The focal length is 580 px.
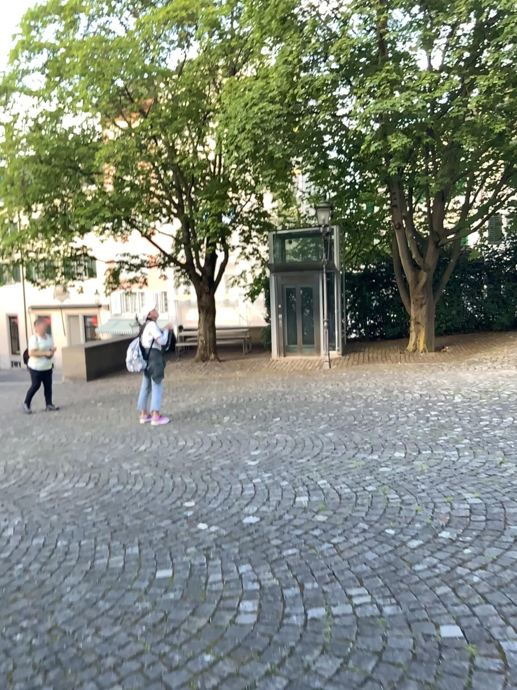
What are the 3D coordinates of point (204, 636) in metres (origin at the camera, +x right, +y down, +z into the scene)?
(-0.22, 1.23, 2.37)

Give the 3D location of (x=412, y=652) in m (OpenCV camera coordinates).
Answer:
(0.57, 1.16, 2.12)

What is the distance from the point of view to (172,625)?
2.48 meters

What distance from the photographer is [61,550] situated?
3486mm

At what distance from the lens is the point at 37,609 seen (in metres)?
2.76

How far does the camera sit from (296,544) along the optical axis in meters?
3.17

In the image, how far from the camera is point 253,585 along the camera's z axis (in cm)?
276

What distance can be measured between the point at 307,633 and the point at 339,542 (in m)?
0.86

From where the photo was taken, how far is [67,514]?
413cm

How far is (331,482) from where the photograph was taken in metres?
4.20

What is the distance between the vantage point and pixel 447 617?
2.33 meters

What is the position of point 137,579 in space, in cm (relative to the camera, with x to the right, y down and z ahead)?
(-62, 124, 296)

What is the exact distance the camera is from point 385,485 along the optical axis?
3990 mm

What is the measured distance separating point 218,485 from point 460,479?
177 cm
